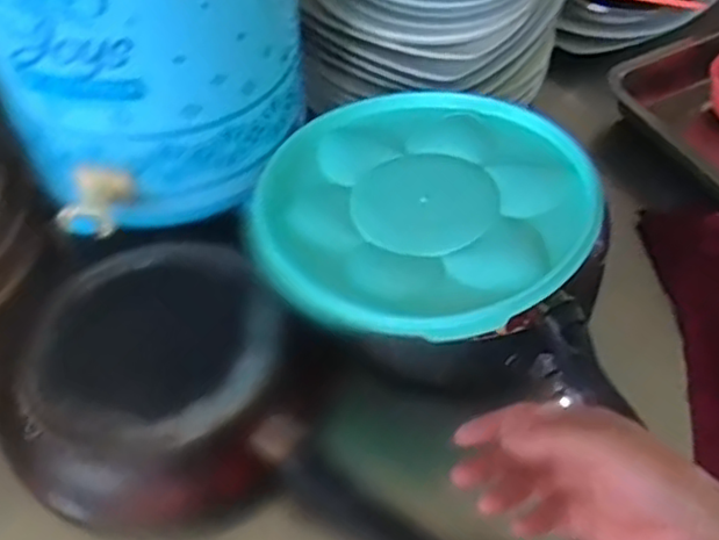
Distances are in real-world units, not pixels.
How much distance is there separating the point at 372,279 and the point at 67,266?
0.306 meters

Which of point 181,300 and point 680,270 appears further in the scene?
point 680,270

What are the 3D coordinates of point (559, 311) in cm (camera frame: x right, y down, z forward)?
(13.7, 2.9, 52.5)

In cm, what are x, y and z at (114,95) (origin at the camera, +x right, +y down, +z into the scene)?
(-16.2, -11.6, 51.7)

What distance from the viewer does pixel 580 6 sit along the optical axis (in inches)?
33.21

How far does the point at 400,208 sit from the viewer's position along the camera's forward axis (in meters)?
0.579

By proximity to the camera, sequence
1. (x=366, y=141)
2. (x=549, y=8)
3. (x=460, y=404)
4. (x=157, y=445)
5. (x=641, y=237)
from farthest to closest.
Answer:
(x=549, y=8) > (x=641, y=237) > (x=366, y=141) > (x=460, y=404) > (x=157, y=445)

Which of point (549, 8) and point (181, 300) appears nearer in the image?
point (181, 300)

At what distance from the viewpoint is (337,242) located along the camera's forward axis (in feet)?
1.807

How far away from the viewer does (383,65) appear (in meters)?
0.702

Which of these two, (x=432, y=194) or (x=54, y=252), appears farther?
(x=54, y=252)

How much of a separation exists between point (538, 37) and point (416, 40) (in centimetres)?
18.7

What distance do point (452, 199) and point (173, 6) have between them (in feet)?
0.784

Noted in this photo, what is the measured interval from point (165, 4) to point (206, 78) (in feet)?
0.201

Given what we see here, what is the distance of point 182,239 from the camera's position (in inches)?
24.76

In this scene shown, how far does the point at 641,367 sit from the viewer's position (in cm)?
77.2

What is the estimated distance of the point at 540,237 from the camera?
544 mm

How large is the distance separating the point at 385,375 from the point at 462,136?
205mm

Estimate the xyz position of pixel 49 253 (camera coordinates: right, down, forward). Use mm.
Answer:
(-268, -14, 675)

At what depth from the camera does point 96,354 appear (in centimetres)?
56.0

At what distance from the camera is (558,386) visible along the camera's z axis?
0.571m

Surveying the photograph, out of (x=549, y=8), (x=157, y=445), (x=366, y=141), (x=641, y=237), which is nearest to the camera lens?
(x=157, y=445)

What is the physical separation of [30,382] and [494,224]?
35.1 cm
